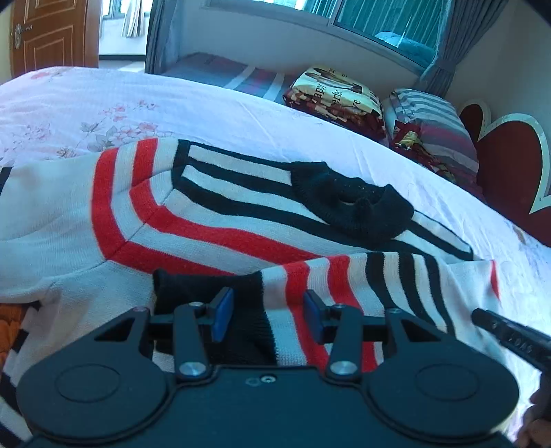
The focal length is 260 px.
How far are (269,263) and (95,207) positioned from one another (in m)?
0.149

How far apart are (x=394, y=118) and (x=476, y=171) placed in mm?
551

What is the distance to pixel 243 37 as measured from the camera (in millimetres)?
1351

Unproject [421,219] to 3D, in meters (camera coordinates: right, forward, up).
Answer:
(0.191, 0.284, 0.020)

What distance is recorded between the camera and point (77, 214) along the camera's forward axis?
0.167 metres

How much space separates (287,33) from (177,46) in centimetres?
76.5

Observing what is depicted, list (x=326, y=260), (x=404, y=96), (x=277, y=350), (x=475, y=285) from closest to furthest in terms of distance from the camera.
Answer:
1. (x=277, y=350)
2. (x=326, y=260)
3. (x=475, y=285)
4. (x=404, y=96)

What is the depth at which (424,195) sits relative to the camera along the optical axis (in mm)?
349

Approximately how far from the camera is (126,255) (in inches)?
6.30

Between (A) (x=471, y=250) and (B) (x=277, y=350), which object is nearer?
(B) (x=277, y=350)

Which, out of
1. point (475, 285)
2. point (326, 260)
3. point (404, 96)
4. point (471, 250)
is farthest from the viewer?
point (404, 96)

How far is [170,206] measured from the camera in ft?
0.649

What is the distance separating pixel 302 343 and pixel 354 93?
1304 millimetres

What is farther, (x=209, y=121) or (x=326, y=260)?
(x=209, y=121)

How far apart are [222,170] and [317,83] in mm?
1125

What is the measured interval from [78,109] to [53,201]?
21.6 cm

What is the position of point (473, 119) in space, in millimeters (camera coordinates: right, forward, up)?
(1437, 1248, 812)

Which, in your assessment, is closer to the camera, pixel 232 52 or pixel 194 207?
pixel 194 207

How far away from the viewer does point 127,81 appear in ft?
1.193

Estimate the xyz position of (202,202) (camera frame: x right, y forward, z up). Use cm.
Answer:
(-5.6, 21.4, 2.7)

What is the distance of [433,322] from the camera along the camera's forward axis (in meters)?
0.188

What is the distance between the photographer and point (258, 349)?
0.478 feet

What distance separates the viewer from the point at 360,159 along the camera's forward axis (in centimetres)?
35.0
